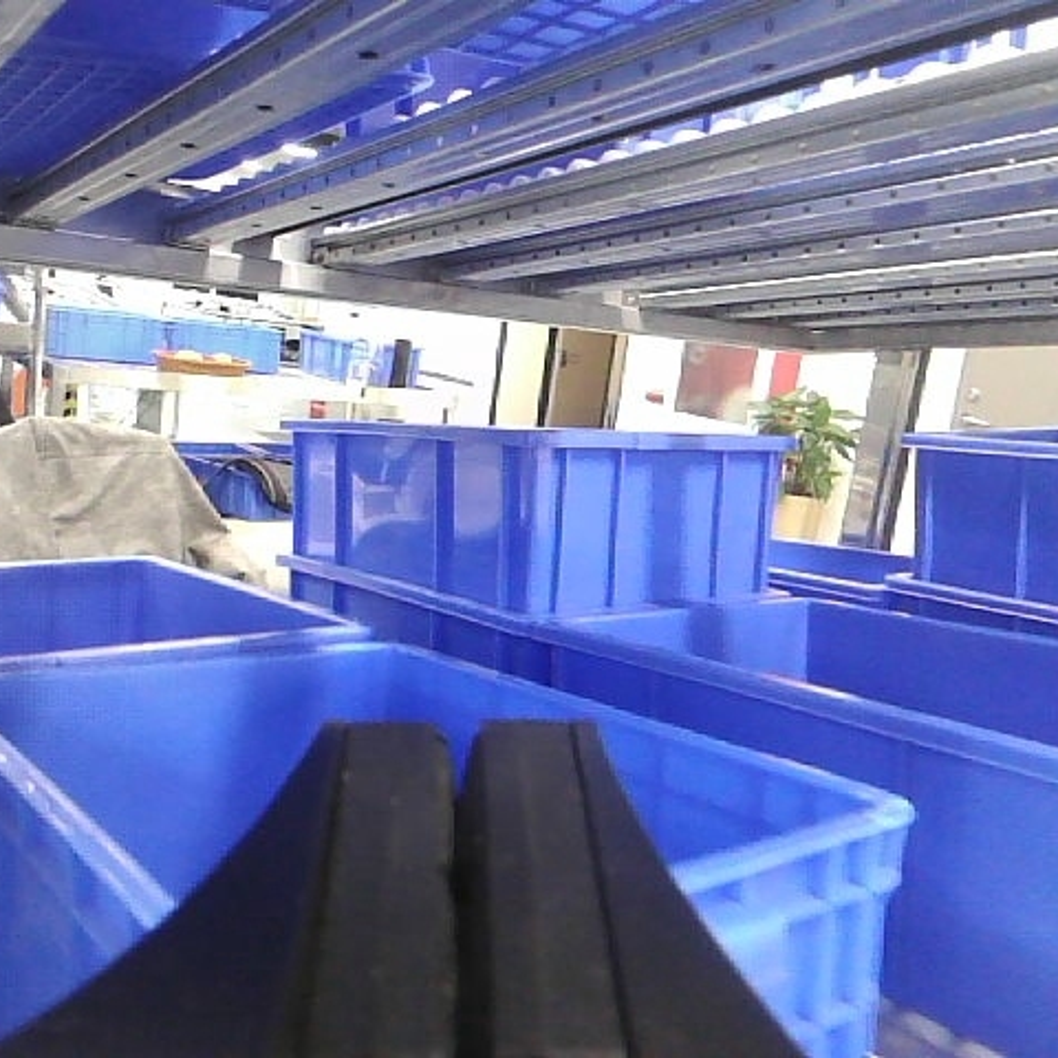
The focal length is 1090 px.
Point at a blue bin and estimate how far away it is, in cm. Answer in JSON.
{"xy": [560, 523], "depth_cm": 89.1}
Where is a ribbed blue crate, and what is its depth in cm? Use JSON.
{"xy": [71, 836], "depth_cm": 38.1}
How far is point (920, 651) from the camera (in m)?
0.93
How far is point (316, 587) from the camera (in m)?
1.13
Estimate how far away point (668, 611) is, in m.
0.93
